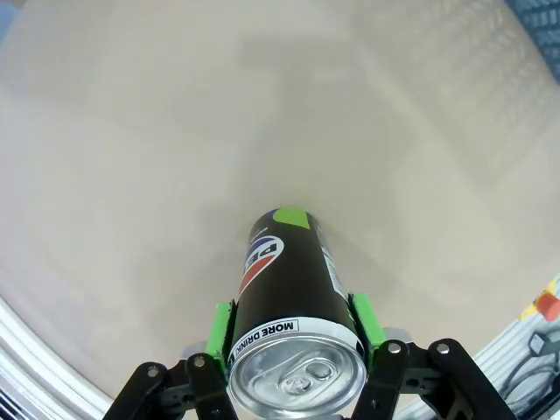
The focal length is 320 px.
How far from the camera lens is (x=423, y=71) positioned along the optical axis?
0.202m

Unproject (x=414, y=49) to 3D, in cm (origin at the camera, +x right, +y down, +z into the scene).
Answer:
(9.5, -13.2, 19.7)

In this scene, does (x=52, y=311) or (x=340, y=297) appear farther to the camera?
(x=52, y=311)

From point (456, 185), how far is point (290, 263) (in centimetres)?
16.9

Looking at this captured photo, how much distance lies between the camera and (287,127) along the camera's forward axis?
0.709 ft

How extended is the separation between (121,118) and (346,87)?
170 millimetres

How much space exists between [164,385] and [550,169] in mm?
342

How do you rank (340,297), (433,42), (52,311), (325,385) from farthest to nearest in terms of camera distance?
(52,311) > (433,42) > (340,297) > (325,385)

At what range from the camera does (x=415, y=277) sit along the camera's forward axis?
0.258 metres

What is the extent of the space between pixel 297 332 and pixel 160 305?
8.01 inches

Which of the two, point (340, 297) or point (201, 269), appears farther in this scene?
point (201, 269)

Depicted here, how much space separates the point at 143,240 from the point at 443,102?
10.32 inches

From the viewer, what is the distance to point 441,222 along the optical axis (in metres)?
0.241

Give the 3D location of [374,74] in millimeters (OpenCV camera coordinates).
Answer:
(64, -109, 204)

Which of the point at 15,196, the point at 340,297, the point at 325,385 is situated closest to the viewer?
the point at 325,385

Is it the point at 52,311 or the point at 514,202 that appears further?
the point at 52,311

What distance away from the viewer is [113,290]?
0.259 meters

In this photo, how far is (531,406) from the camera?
55.8cm

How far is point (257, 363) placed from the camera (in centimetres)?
10.4

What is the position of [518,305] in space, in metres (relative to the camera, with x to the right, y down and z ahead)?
(0.255, 0.087, 0.275)

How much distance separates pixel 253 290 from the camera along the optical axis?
0.134m

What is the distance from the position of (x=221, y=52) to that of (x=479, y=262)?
28.0 centimetres

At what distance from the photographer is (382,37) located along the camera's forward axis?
0.637 ft
